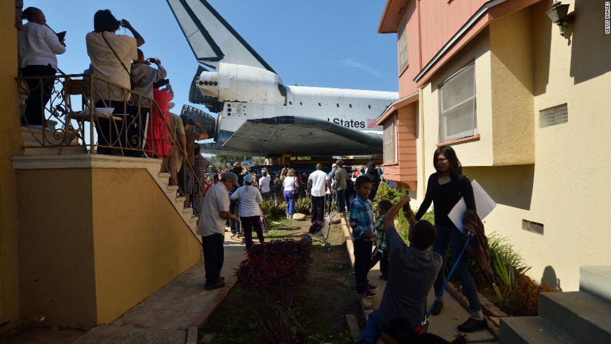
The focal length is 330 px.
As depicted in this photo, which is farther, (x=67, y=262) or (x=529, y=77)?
(x=529, y=77)

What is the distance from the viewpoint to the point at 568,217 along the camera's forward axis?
3697 millimetres

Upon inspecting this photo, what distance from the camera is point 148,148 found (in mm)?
5160

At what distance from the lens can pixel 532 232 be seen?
4.31 metres

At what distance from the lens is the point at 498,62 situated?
4332mm

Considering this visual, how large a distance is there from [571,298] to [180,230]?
5.11 meters

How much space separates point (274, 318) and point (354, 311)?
121 centimetres

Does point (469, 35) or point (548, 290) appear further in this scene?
point (469, 35)

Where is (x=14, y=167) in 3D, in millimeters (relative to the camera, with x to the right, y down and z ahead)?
(-3273, -46, 3658)

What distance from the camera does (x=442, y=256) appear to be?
11.7 feet

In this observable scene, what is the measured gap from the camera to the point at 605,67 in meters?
3.21

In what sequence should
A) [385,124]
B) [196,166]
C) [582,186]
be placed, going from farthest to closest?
[385,124] → [196,166] → [582,186]

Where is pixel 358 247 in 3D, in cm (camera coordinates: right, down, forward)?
(65, 93, 401)

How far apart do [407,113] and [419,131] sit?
2.08ft

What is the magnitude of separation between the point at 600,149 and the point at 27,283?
6.29 m

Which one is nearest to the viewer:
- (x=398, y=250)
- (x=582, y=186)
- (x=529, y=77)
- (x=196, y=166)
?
(x=398, y=250)

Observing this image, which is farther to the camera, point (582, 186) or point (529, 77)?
point (529, 77)

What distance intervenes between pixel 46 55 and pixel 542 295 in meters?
6.16

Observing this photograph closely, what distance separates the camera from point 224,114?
1695 centimetres

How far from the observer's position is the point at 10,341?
3359 mm

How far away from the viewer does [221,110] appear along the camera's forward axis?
56.5ft

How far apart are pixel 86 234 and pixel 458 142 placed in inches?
211

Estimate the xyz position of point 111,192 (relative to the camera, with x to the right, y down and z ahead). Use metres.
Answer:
(-2.24, 0.23, 3.75)
